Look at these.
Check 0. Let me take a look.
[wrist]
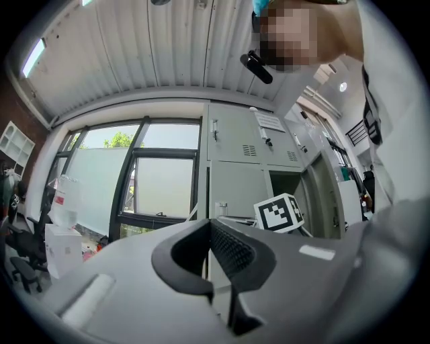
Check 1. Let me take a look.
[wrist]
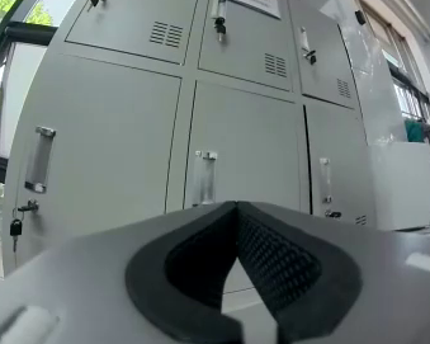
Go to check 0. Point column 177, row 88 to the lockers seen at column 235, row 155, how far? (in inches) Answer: Close to 60.9 inches.
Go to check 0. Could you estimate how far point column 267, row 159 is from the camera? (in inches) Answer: 18.5 inches from the camera.
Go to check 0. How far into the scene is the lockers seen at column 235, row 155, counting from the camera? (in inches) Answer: Looks like 17.9 inches.
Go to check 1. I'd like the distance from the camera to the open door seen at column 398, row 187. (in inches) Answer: The camera is 19.6 inches from the open door seen at column 398, row 187.
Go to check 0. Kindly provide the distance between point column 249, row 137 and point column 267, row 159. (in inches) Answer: Roughly 6.0 inches.
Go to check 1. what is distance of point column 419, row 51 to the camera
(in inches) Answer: 114.3 inches or so.
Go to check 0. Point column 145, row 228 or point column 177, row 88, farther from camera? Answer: That would be point column 177, row 88.
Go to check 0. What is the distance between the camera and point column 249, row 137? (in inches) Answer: Around 20.2 inches.
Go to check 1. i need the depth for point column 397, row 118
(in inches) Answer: Approximately 26.8 inches.
